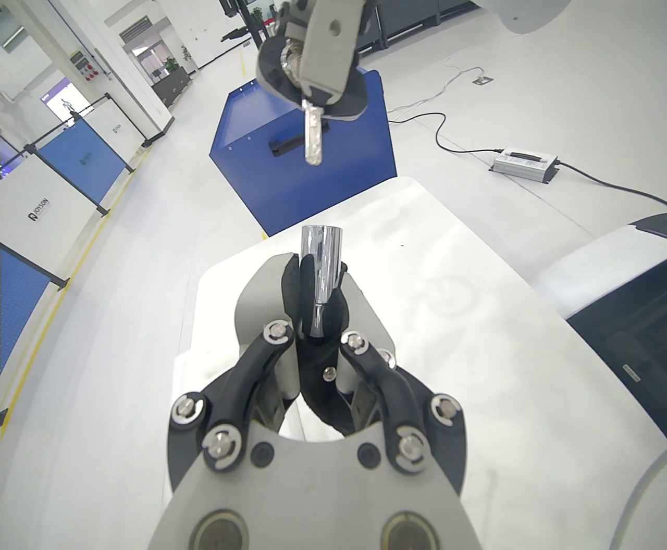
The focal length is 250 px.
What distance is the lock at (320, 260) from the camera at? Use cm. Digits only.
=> 11
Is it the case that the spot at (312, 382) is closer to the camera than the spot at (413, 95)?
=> yep
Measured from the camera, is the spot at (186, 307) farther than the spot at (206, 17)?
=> nope
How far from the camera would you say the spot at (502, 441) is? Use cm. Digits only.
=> 26
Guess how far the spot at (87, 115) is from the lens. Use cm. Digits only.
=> 382
